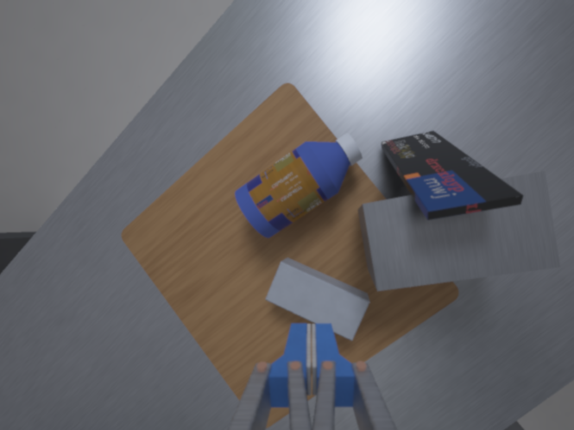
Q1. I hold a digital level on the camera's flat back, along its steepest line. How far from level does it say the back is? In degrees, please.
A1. 13

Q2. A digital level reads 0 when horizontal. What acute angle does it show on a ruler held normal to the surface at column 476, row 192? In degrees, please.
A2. 34

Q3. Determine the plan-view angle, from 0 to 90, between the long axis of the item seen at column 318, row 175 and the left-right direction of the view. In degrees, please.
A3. 33

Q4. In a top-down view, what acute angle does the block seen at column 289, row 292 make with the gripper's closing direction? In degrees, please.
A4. 23

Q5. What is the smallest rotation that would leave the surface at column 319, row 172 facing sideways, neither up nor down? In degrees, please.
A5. 73

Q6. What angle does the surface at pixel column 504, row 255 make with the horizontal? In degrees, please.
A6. 0

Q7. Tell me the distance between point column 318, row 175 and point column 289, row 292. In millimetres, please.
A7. 125

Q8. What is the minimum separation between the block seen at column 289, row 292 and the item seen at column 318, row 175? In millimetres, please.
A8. 28

